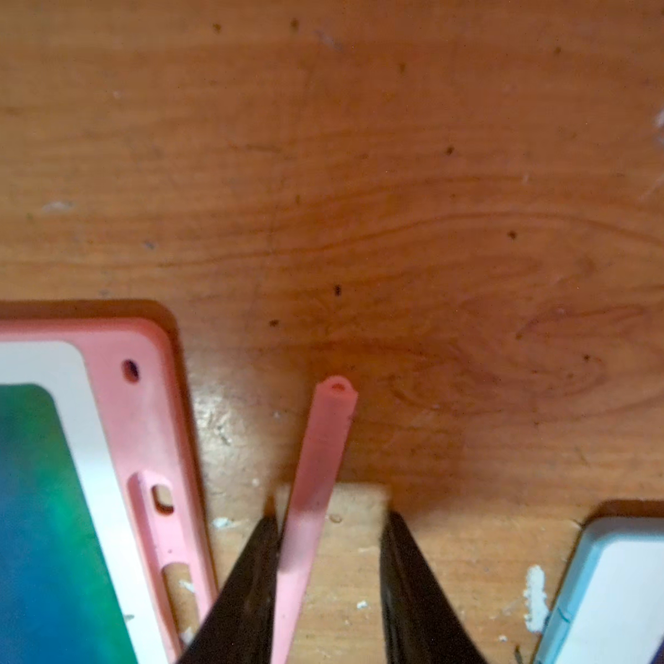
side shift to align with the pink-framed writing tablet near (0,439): 0.075m left
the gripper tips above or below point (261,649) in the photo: above
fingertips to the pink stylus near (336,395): 0.040m
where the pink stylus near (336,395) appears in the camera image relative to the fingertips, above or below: above
